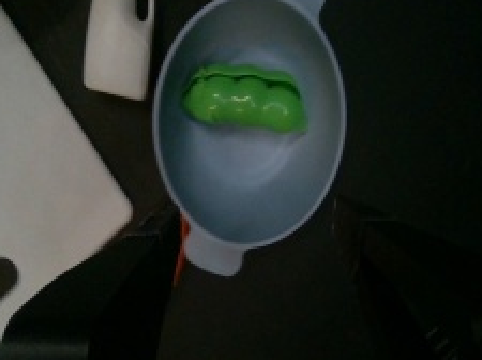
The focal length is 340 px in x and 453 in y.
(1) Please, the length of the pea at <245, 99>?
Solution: 8.2 centimeters
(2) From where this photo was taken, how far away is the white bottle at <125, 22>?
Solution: 21.7 centimeters
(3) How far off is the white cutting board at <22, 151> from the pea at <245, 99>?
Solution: 17.0 centimeters
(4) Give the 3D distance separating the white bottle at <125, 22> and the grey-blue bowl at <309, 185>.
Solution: 15.2 centimeters
